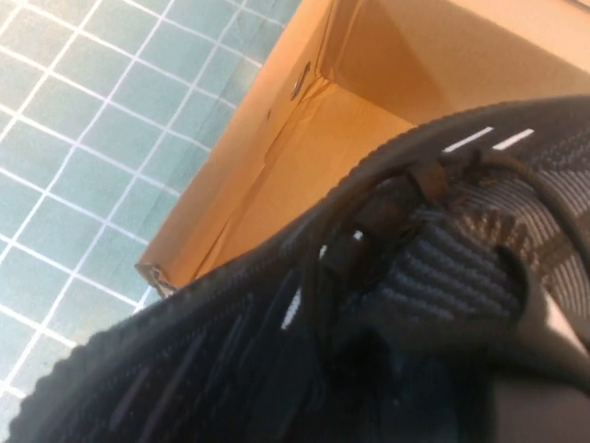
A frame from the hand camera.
Seen from the camera, the box floor seen at (x=369, y=121) lies at a depth of 16.6 inches.
Seen from the camera, the surface at (x=290, y=175) lies at a depth of 16.0 inches.
Seen from the camera, the surface at (x=560, y=14) lies at a depth of 12.0 inches.
Seen from the camera, the surface at (x=230, y=75) lies at a depth of 16.8 inches.
Seen from the camera, the surface at (x=182, y=224) lies at a depth of 10.4 inches.
Seen from the camera, the surface at (x=146, y=213) lies at a depth of 15.5 inches.
